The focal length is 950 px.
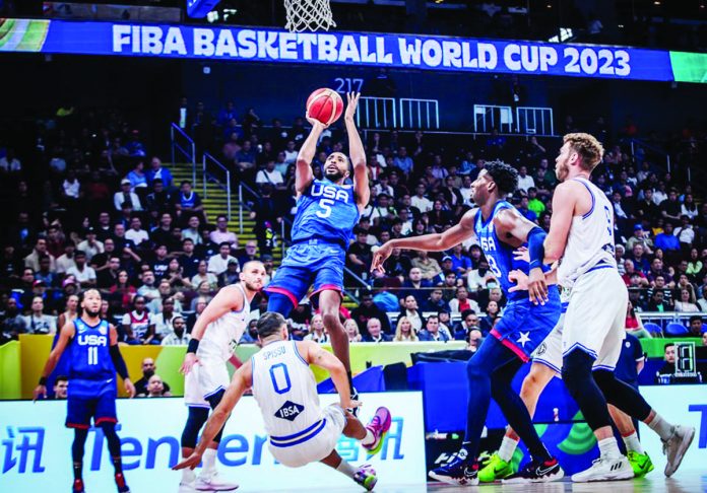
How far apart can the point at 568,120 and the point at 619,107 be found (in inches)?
116

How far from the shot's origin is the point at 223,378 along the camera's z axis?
9.05 meters

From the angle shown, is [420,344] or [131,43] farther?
[131,43]

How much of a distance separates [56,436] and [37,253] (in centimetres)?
640

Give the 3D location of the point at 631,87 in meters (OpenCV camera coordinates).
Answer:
(7.81, -4.47, 26.77)

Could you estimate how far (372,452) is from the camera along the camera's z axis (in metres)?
9.71

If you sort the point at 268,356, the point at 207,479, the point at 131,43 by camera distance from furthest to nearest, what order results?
the point at 131,43, the point at 207,479, the point at 268,356

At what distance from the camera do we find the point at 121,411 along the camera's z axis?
378 inches

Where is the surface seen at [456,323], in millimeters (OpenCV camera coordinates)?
(1575, 1172, 14539)

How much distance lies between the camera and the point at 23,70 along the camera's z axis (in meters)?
22.9

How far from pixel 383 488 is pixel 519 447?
277cm

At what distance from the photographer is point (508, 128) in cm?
2448

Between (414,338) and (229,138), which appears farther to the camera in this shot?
(229,138)

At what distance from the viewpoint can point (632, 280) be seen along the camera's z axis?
17.4m

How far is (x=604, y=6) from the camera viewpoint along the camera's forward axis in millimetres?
26281

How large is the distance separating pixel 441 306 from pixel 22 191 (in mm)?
8188

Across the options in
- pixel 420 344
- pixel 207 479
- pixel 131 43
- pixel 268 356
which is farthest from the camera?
pixel 131 43

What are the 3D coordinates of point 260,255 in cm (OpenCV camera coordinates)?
(-169, 16, 1733)

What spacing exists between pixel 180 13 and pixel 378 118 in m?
5.52

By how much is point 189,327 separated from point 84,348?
144 inches

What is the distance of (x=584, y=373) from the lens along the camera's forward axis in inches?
251

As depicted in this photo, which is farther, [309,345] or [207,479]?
[207,479]

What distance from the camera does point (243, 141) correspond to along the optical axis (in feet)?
68.3
